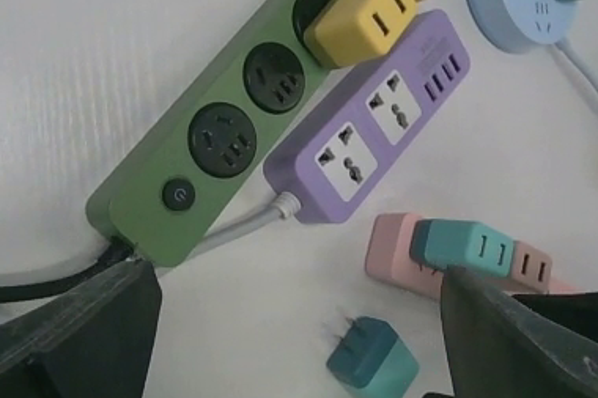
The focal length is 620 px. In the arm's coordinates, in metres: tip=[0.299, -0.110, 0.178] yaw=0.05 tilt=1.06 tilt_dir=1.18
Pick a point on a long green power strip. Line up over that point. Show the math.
Long green power strip: pixel (159, 202)
Spot straight below the gripper: (87, 242)
Error right in the picture ~ 0.024 m
Error up in the picture ~ 0.019 m
Picture right, in the arm's axes = (cos(yaw), sin(yaw)) = (cos(0.05), sin(0.05)) = (0.999, 0.050)
Picture up, in the arm's axes = (-sin(yaw), cos(yaw)) = (-0.050, 0.999)
Move = error right * picture right + error up * picture up = 0.024 * (0.999, 0.050) + 0.019 * (-0.050, 0.999) = (0.023, 0.020) m
Target = tip + move = (0.299, -0.110) + (0.023, 0.020) = (0.322, -0.090) m
Distance to move = sqrt(0.023**2 + 0.020**2) = 0.030 m
Lined up before the move (within 0.02 m)? 0.030 >= 0.02, so no
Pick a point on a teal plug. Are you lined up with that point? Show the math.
Teal plug: pixel (442, 244)
Spot straight below the gripper: (87, 242)
Error right in the picture ~ 0.184 m
Error up in the picture ~ -0.003 m
Picture right, in the arm's axes = (cos(yaw), sin(yaw)) = (cos(0.05), sin(0.05)) = (0.999, 0.050)
Picture up, in the arm's axes = (-sin(yaw), cos(yaw)) = (-0.050, 0.999)
Move = error right * picture right + error up * picture up = 0.184 * (0.999, 0.050) + (-0.003) * (-0.050, 0.999) = (0.184, 0.006) m
Target = tip + move = (0.299, -0.110) + (0.184, 0.006) = (0.483, -0.104) m
Distance to move = sqrt(0.184**2 + 0.006**2) = 0.184 m
Lined up (within 0.02 m)? 0.184 >= 0.02, so no
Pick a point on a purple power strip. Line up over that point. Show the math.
Purple power strip: pixel (334, 158)
Spot straight below the gripper: (87, 242)
Error right in the picture ~ 0.123 m
Error up in the picture ~ 0.045 m
Picture right, in the arm's axes = (cos(yaw), sin(yaw)) = (cos(0.05), sin(0.05)) = (0.999, 0.050)
Picture up, in the arm's axes = (-sin(yaw), cos(yaw)) = (-0.050, 0.999)
Move = error right * picture right + error up * picture up = 0.123 * (0.999, 0.050) + 0.045 * (-0.050, 0.999) = (0.121, 0.051) m
Target = tip + move = (0.299, -0.110) + (0.121, 0.051) = (0.420, -0.059) m
Distance to move = sqrt(0.121**2 + 0.051**2) = 0.131 m
Lined up before the move (within 0.02 m)? 0.131 >= 0.02, so no
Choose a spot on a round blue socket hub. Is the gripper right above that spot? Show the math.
Round blue socket hub: pixel (516, 10)
Spot straight below the gripper: (87, 242)
Error right in the picture ~ 0.287 m
Error up in the picture ~ 0.160 m
Picture right, in the arm's axes = (cos(yaw), sin(yaw)) = (cos(0.05), sin(0.05)) = (0.999, 0.050)
Picture up, in the arm's axes = (-sin(yaw), cos(yaw)) = (-0.050, 0.999)
Move = error right * picture right + error up * picture up = 0.287 * (0.999, 0.050) + 0.160 * (-0.050, 0.999) = (0.279, 0.174) m
Target = tip + move = (0.299, -0.110) + (0.279, 0.174) = (0.578, 0.064) m
Distance to move = sqrt(0.279**2 + 0.174**2) = 0.329 m
Lined up (within 0.02 m)? 0.329 >= 0.02, so no
